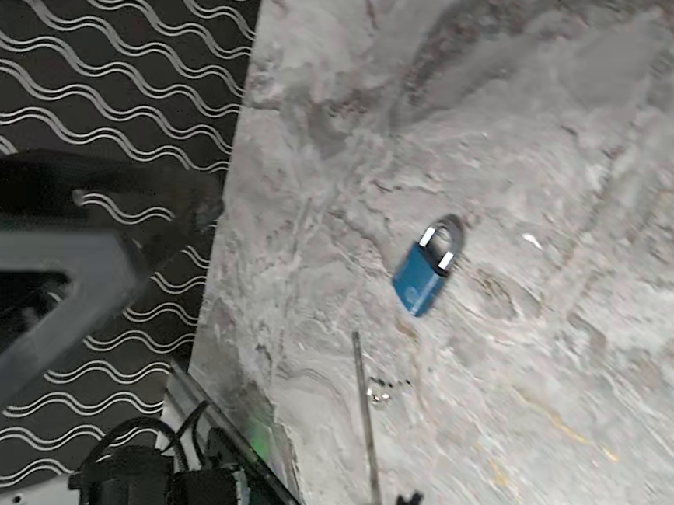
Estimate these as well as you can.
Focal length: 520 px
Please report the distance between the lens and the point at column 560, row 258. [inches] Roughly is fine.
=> ~11 in
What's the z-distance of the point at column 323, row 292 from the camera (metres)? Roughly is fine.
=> ~0.48 m
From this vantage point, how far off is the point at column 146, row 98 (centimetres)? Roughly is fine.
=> ~73 cm
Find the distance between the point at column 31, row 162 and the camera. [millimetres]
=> ~198 mm
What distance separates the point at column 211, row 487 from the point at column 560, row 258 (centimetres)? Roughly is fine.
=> ~38 cm
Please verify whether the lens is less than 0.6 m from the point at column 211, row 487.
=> yes
